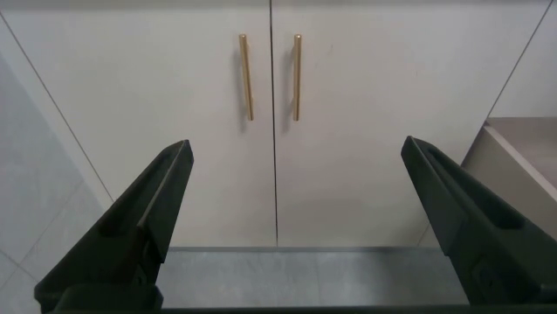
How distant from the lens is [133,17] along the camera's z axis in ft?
1.265

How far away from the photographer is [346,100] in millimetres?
478

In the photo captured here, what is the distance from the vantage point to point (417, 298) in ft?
2.509

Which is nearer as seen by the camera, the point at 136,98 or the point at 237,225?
the point at 136,98

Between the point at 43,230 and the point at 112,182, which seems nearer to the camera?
the point at 43,230

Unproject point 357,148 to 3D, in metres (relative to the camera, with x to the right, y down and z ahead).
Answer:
(0.151, -0.017, 0.550)

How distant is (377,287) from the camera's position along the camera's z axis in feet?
2.579

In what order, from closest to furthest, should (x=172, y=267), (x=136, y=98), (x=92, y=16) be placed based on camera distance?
(x=92, y=16) < (x=136, y=98) < (x=172, y=267)

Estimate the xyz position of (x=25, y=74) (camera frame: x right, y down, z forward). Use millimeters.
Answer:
(-392, -127, 434)

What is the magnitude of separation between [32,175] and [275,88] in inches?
16.60

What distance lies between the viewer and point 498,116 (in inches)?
20.20

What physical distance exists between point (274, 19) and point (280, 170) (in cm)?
28.8

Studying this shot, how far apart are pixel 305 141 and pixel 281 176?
0.099 m

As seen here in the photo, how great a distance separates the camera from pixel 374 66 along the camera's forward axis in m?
0.440

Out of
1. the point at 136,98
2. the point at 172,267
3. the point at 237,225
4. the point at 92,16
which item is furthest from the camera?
the point at 172,267

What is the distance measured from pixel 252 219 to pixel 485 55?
551 mm

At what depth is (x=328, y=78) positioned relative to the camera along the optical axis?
45.0 cm

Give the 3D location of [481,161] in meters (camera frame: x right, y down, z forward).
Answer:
(0.404, 0.009, 0.563)

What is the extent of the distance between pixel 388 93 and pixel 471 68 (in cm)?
13.0

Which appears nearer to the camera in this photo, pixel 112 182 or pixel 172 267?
pixel 112 182

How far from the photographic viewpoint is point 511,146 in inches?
20.23

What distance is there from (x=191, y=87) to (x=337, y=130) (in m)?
0.262

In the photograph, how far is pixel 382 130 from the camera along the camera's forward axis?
523 millimetres
